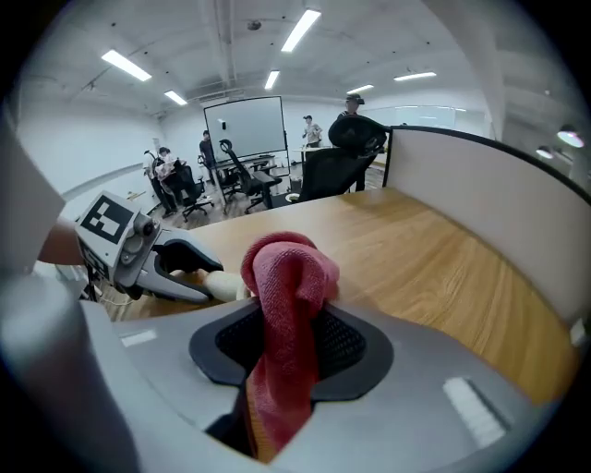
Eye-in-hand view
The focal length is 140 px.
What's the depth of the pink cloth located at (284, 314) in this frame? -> About 7.5 centimetres from the camera.
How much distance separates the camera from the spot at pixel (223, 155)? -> Somewhere near 200.3 centimetres.
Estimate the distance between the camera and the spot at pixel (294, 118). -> 403.1 centimetres from the camera.
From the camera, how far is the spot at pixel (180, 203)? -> Roughly 208.4 centimetres from the viewpoint.
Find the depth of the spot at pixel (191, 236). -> 19.9 centimetres from the camera.
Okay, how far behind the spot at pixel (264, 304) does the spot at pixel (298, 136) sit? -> By about 427.7 centimetres.
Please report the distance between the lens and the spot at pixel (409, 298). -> Somewhere near 15.0 centimetres.
